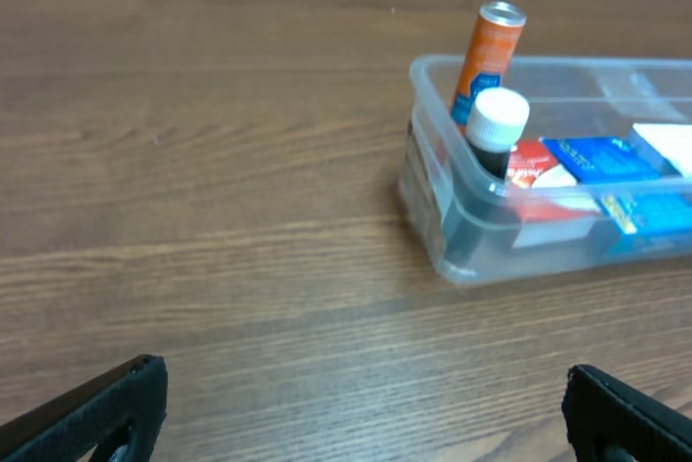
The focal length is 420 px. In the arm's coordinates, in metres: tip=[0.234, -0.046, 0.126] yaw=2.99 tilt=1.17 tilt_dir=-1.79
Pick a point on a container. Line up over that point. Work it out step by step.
Container: pixel (595, 95)
Where the gripper would land: below the image
Gap right in the image ≈ 0.198 m
Gap up in the image ≈ 0.265 m
Image right, in the arm's axes = (cos(yaw), sin(yaw)) = (cos(2.99), sin(2.99)) = (-0.989, 0.151)
Image up, in the arm's axes = (-sin(yaw), cos(yaw)) = (-0.151, -0.989)
Move = gap right * image right + gap up * image up = 0.198 * (-0.989, 0.151) + 0.265 * (-0.151, -0.989) = (-0.236, -0.232) m
Target = tip + move = (0.234, -0.046) + (-0.236, -0.232) = (-0.002, -0.278) m
Length of the move = sqrt((-0.236)^2 + (-0.232)^2) = 0.331 m
Lined up to begin with (within 0.02 m)? 0.331 >= 0.02, so no
